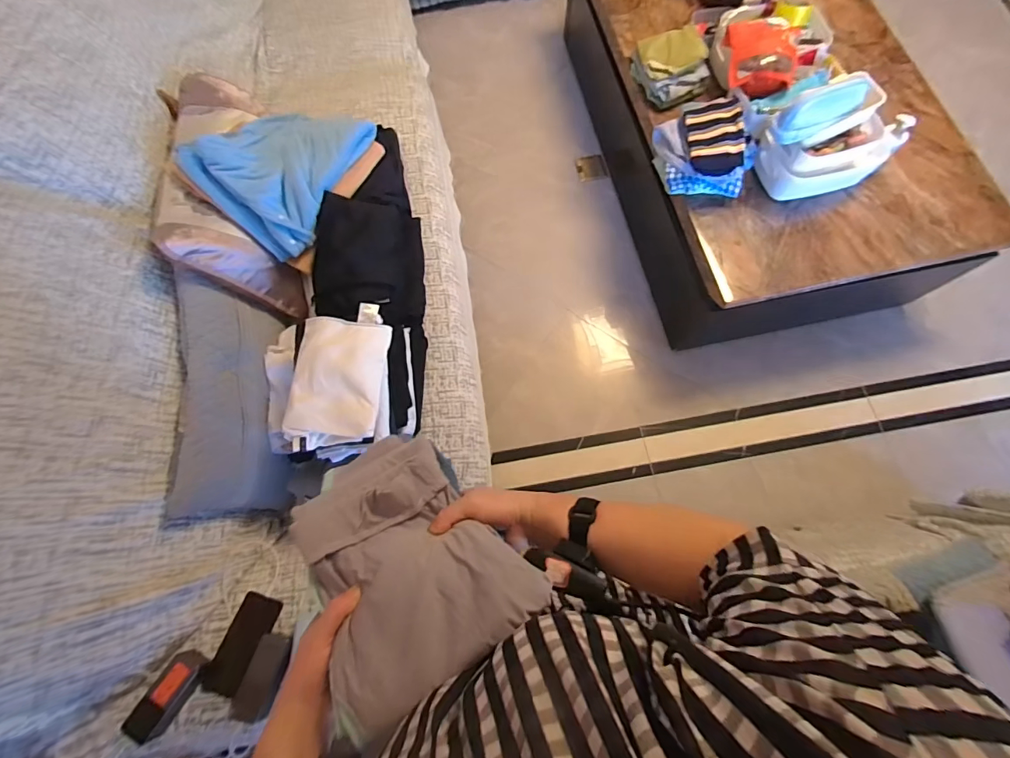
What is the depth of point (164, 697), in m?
0.75
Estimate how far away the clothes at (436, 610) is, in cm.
45.4
